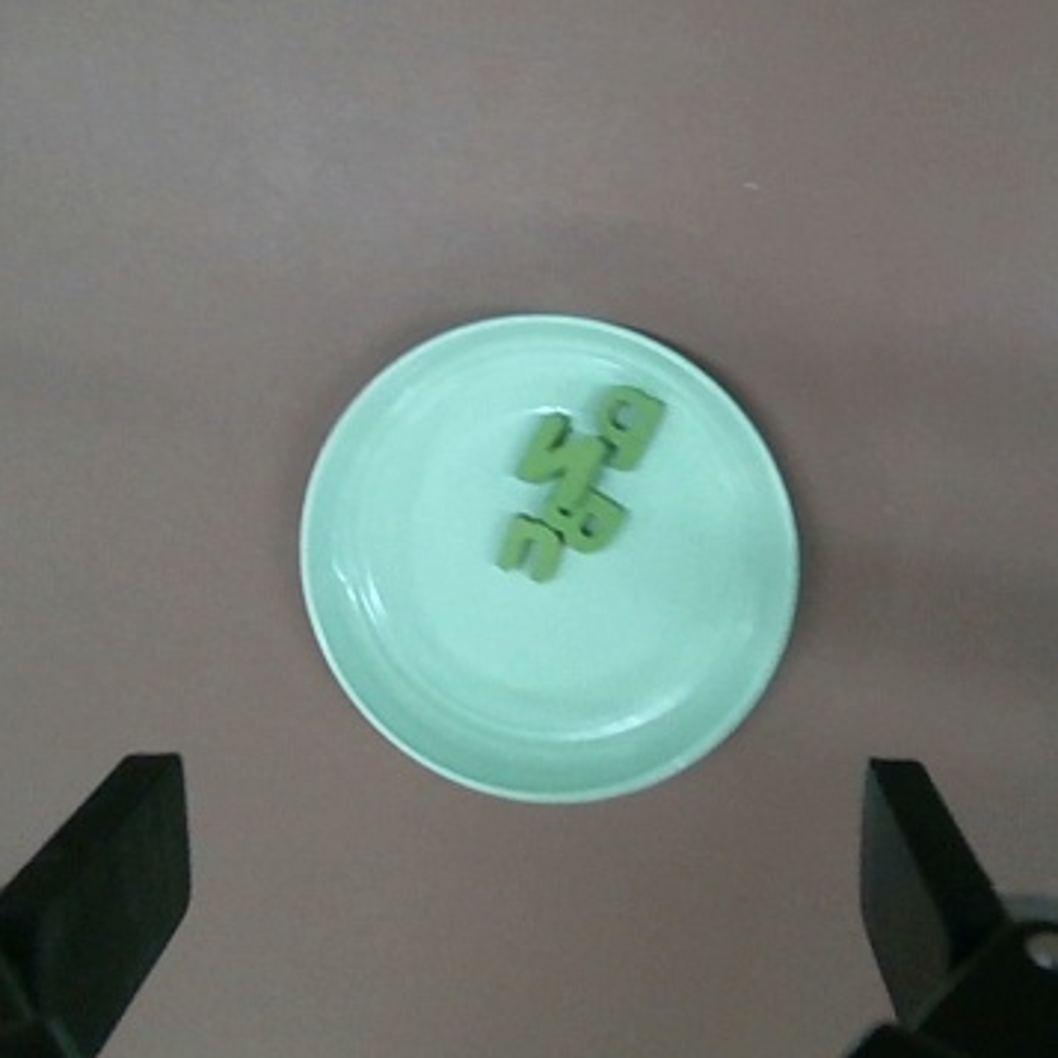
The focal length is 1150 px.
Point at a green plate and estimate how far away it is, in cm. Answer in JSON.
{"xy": [582, 686], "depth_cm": 48.7}
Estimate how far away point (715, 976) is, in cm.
50.0
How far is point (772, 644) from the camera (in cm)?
45.4
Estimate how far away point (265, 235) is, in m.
0.481
